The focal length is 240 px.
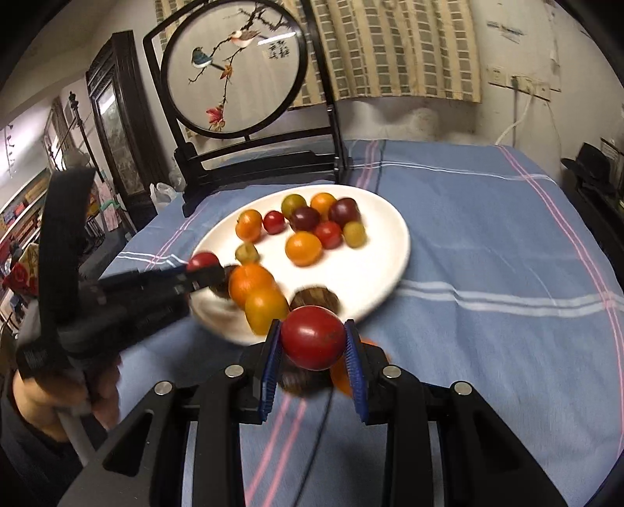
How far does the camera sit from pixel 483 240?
0.784 ft

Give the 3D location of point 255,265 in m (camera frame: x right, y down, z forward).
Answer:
(-0.055, 0.000, 0.225)

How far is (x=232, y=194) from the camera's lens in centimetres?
47.7

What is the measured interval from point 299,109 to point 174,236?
79.1 centimetres

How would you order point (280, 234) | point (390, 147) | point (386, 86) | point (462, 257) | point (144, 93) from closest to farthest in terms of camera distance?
point (462, 257)
point (280, 234)
point (390, 147)
point (386, 86)
point (144, 93)

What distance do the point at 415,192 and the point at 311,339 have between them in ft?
1.079

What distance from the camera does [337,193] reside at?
1.072 ft

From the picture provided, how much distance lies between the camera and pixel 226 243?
0.319 metres

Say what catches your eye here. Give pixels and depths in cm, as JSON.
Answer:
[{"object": "brown fruit", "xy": [302, 380], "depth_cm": 15.3}, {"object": "round embroidered screen", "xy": [234, 70], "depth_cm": 30.1}, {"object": "blue checked tablecloth", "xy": [488, 242], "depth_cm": 23.5}, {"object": "white plate", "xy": [386, 250], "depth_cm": 24.4}]

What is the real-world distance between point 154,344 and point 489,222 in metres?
0.456

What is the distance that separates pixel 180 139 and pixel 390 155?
0.466 m

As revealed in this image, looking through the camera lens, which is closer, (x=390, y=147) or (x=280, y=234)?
(x=280, y=234)

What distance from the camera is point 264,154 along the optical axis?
0.633 meters

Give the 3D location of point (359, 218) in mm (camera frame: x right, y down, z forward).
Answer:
(54, -56, 277)

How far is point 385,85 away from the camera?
2.267 feet

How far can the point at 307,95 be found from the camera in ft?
2.492

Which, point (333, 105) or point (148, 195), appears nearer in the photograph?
point (333, 105)

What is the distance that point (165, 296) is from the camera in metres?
0.113
